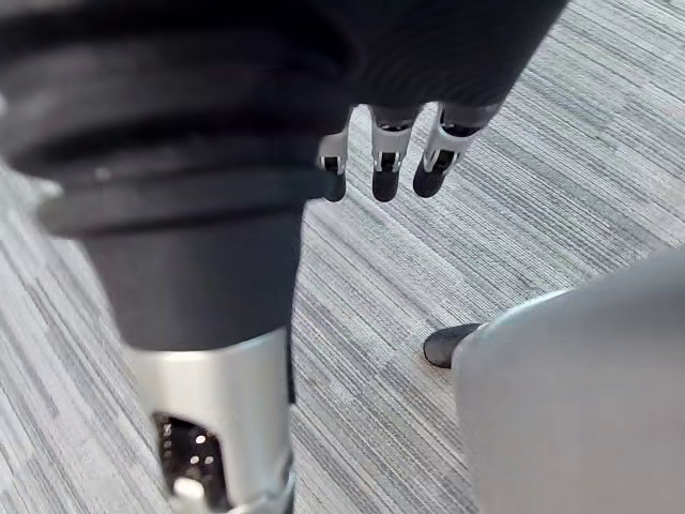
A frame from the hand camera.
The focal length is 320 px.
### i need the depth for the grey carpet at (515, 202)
60.5 cm

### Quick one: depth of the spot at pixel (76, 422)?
78.4 cm

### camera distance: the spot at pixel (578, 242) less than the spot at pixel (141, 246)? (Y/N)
N

